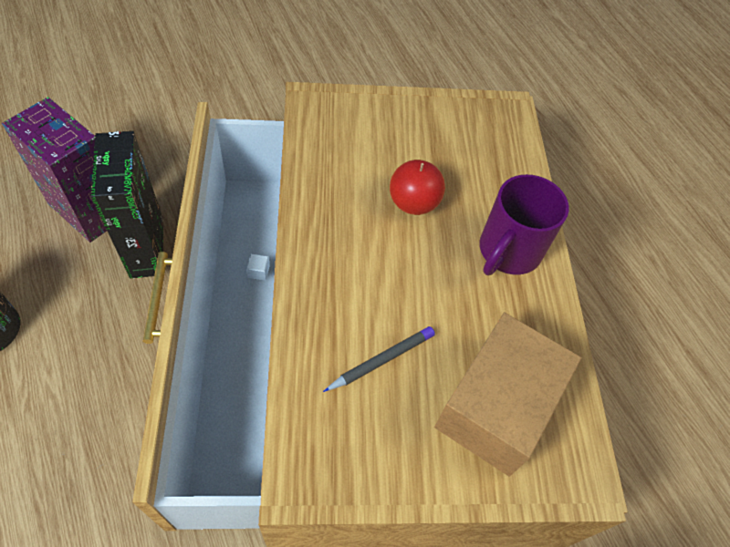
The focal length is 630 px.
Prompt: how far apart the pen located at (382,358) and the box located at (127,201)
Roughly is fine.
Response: 0.34 meters

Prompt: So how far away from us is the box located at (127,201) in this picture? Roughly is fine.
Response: 0.69 meters

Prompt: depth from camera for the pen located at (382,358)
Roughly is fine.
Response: 0.59 meters

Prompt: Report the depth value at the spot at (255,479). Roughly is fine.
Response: 0.69 meters

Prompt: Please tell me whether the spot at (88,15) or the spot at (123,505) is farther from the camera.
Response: The spot at (88,15)

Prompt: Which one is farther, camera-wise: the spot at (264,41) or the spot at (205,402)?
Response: The spot at (264,41)

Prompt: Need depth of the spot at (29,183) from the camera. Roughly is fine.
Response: 0.89 meters

